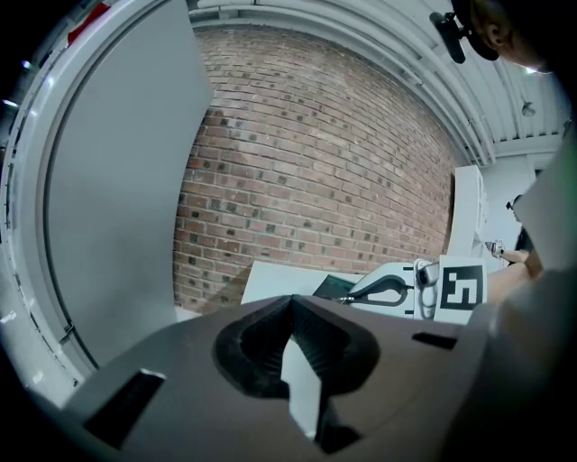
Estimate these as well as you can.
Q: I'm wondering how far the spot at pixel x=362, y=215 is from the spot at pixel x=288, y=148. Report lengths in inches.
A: Roughly 21.2 in in a straight line.
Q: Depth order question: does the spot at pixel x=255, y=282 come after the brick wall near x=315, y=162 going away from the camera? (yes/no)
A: No.
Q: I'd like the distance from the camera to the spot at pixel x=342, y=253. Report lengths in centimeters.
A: I'd say 72.3 cm.
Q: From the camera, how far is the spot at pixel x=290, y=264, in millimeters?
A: Roughly 677 mm.
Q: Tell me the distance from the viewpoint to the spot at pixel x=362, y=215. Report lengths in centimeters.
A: Depth: 71.9 cm.
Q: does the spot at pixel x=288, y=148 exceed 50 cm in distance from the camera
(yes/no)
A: Yes.
